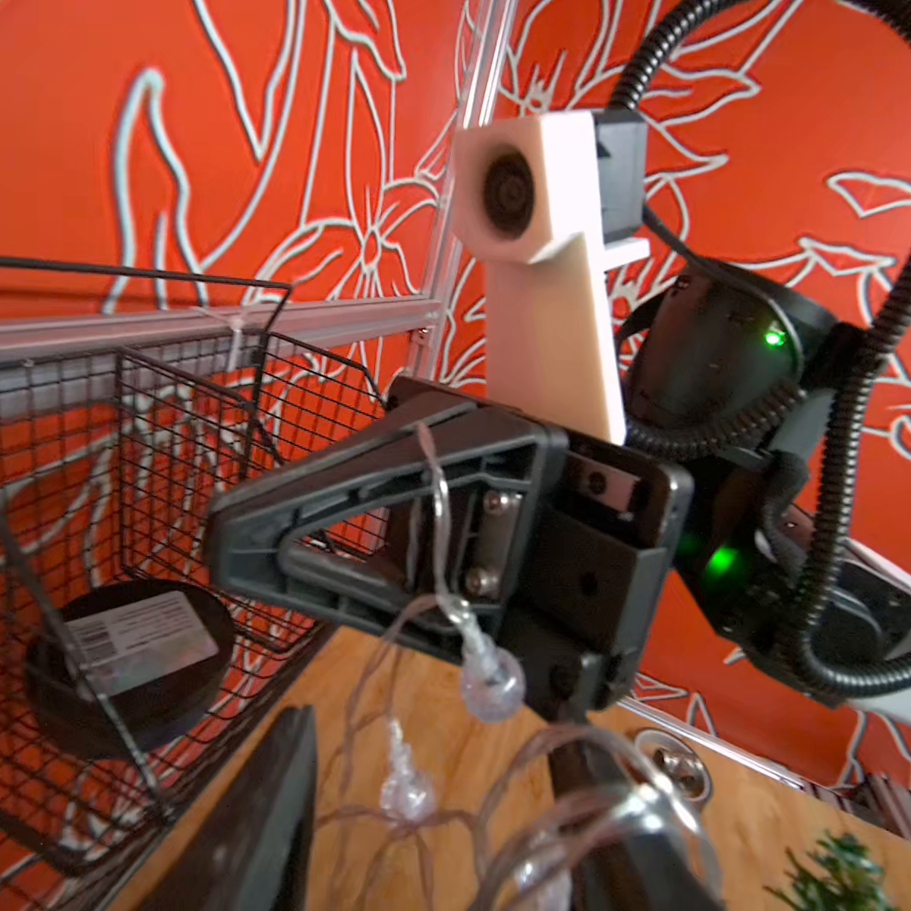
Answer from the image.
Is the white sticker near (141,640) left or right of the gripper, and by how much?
Left: 13.3 centimeters
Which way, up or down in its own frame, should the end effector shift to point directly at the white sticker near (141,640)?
Down
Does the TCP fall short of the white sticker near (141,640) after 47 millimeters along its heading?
Yes
